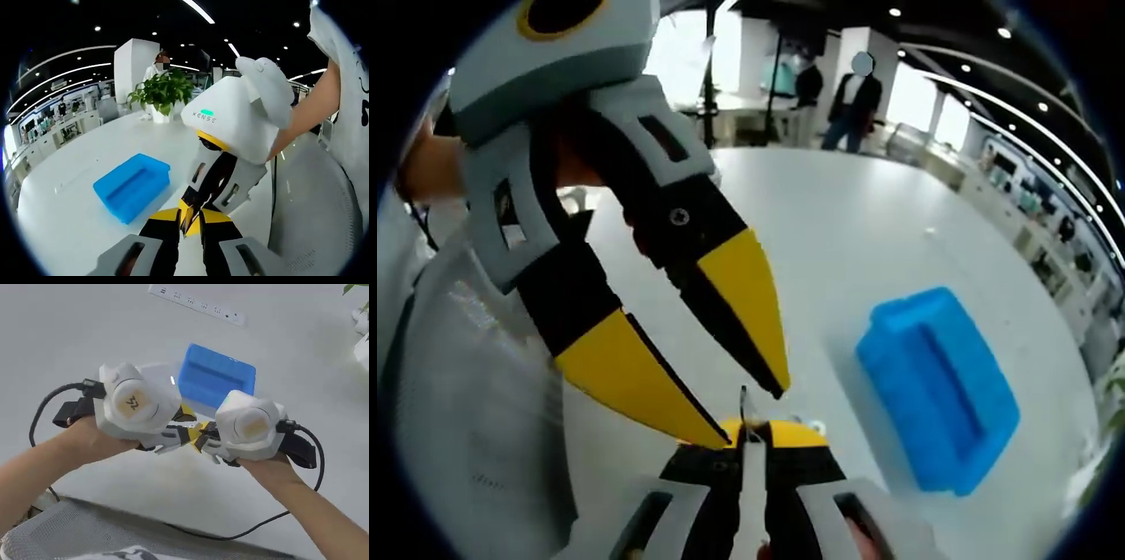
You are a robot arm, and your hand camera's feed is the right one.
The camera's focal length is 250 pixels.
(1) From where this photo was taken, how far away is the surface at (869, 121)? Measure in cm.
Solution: around 149.3 centimetres
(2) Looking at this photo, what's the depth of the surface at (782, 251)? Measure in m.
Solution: around 0.302 metres
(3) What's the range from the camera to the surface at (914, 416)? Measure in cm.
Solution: around 14.6 centimetres
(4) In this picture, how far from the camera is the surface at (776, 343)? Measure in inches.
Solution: around 2.9 inches
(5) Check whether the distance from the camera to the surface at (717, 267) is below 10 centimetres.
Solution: yes
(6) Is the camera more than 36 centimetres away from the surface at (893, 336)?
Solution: no
